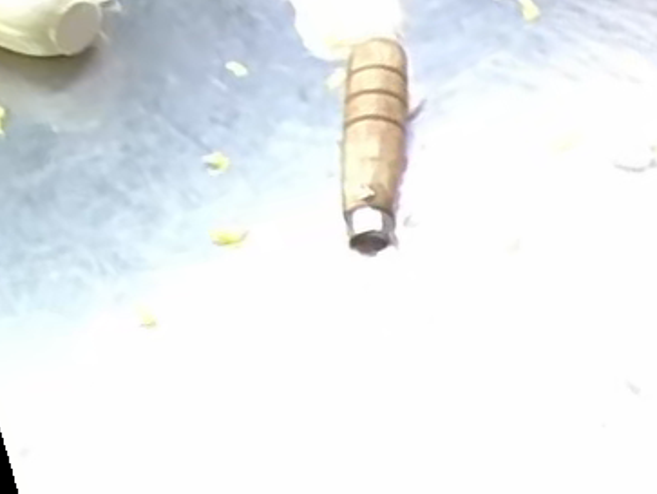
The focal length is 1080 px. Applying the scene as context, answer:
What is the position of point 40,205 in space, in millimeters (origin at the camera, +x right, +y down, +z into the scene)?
(-121, -18, 456)

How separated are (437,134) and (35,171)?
0.173m

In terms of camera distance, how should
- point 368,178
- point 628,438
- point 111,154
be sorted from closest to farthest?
1. point 628,438
2. point 368,178
3. point 111,154

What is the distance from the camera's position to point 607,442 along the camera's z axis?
386 millimetres

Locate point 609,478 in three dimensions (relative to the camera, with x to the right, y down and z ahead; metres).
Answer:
(0.100, 0.082, 0.385)

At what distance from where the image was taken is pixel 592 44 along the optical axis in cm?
47.4

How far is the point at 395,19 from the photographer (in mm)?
494

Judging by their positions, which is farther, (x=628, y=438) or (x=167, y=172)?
(x=167, y=172)

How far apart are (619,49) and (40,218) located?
0.260 metres

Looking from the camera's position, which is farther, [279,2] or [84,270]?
[279,2]

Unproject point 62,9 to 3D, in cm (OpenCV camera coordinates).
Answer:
(-11.5, -10.3, 46.6)

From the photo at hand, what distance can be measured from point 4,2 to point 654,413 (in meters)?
0.317

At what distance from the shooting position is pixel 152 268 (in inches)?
17.13

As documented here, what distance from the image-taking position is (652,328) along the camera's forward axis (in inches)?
15.69

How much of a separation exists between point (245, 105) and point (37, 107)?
9.7 centimetres

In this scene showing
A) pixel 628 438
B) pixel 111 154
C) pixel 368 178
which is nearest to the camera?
pixel 628 438

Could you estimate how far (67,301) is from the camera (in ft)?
1.413

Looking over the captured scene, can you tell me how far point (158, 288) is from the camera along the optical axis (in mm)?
433

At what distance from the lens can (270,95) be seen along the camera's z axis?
0.479 metres

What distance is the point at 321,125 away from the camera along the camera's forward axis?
462 millimetres

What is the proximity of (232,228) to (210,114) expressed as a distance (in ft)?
0.211

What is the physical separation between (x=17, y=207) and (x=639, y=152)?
260mm

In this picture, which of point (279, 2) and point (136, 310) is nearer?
point (136, 310)
